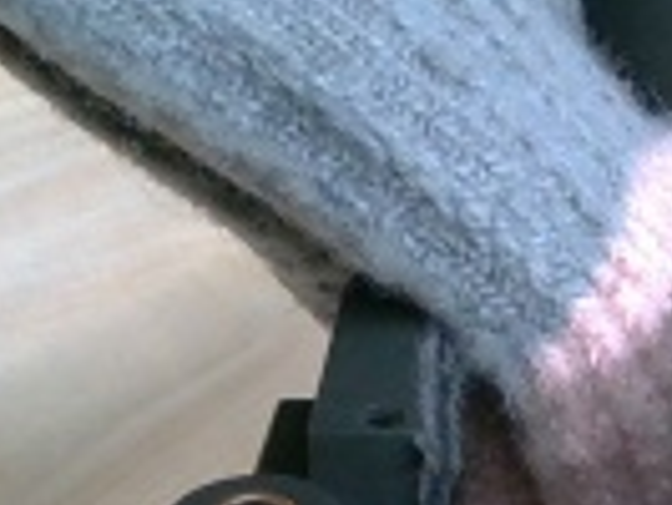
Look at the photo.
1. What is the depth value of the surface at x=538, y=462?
8.6 centimetres
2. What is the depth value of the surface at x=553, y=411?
8.6 centimetres
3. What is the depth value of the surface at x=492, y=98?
9.5 centimetres
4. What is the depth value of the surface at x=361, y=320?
8.8 centimetres
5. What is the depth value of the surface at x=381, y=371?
8.2 centimetres
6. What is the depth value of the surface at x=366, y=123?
8.6 centimetres
